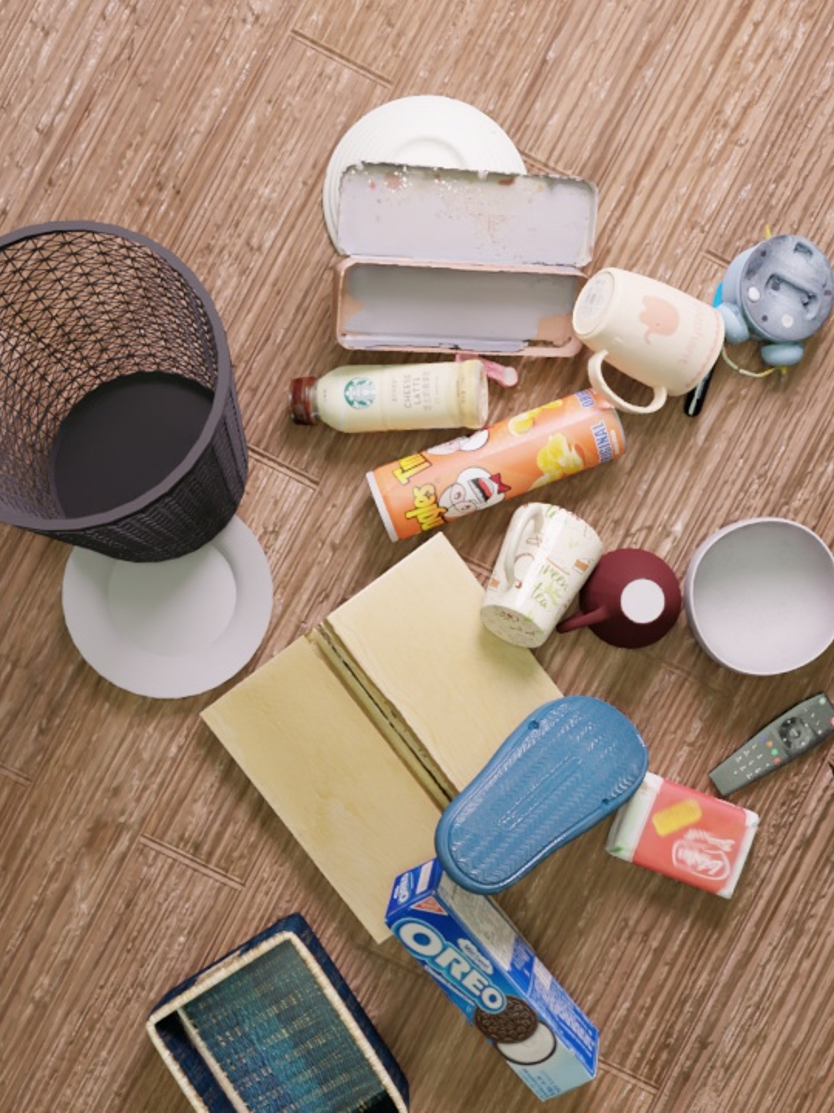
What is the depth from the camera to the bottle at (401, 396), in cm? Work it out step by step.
Edges: (290, 399), (488, 392)
Actual size across the view ≈ 16.5 cm
Size in pixels = √((488 − 290)² + (399 − 392)²) = 198 px
Focal length ≈ 1420 px
Depth = focal length × actual size / size in pixels = 1420 × 16.5 / 198 = 118.3 cm
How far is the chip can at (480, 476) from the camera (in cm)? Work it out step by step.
Edges: (377, 508), (620, 417)
Actual size across the view ≈ 21.8 cm
Size in pixels = √((620 − 377)² + (508 − 417)²) = 259 px
Depth = focal length × actual size / size in pixels = 1420 × 21.8 / 259 = 119.5 cm
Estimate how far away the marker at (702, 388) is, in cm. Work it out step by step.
Edges: (722, 279), (685, 415)
Actual size across the view ≈ 12.2 cm
Size in pixels = √((722 − 685)² + (415 − 279)²) = 141 px
Depth = focal length × actual size / size in pixels = 1420 × 12.2 / 141 = 122.9 cm
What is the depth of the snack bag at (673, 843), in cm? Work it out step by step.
Edges: (619, 810), (747, 857)
Actual size across the view ≈ 11.7 cm
Size in pixels = √((747 − 619)² + (857 − 810)²) = 136 px
Depth = focal length × actual size / size in pixels = 1420 × 11.7 / 136 = 122.2 cm
